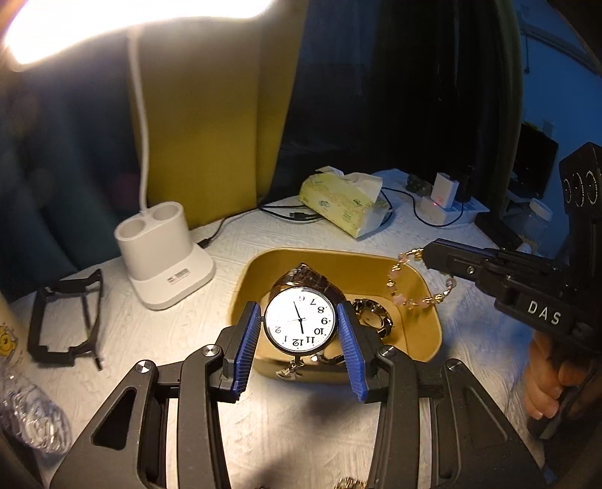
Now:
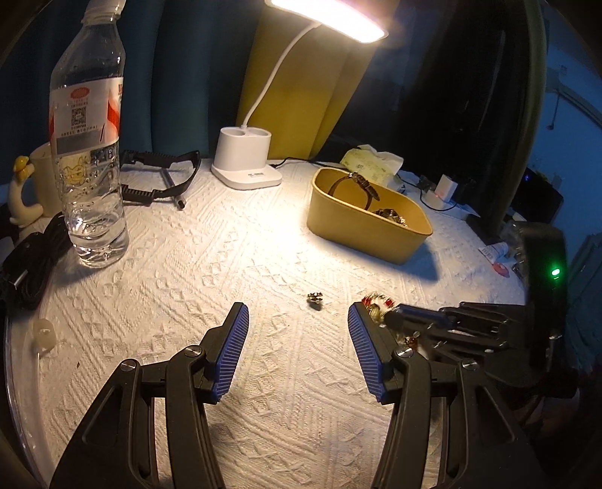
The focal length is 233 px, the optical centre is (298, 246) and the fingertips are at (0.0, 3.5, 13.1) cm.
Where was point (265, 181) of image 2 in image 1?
[189, 286]
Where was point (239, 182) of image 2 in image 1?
[155, 304]
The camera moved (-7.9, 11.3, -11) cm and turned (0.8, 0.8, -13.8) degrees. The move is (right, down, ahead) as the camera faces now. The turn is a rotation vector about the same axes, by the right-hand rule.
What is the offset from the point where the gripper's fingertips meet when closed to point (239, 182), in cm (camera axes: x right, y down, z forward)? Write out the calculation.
Match in image 1: (155, 304)
Lens distortion: too large to triangulate
Depth: about 31.1 cm
Right of the camera: about -8.3 cm
Down from the camera: about -8.9 cm
From the fingertips = (right, down, depth) - fingertips = (-8.3, -8.9, 31.1) - (0.0, 3.5, 13.1) = (-8.3, -12.4, 18.0) cm
Is that point where the fingertips would close? no
